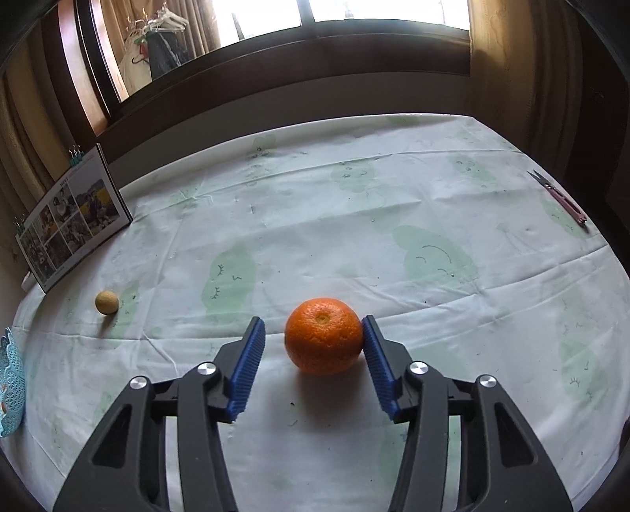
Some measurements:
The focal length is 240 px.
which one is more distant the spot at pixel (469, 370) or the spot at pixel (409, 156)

the spot at pixel (409, 156)

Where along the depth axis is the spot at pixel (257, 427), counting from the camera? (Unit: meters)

roughly 0.103 m

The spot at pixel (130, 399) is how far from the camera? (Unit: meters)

roughly 0.051 m

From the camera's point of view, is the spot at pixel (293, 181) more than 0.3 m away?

no

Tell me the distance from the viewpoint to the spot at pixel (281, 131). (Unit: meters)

roughly 0.313 m

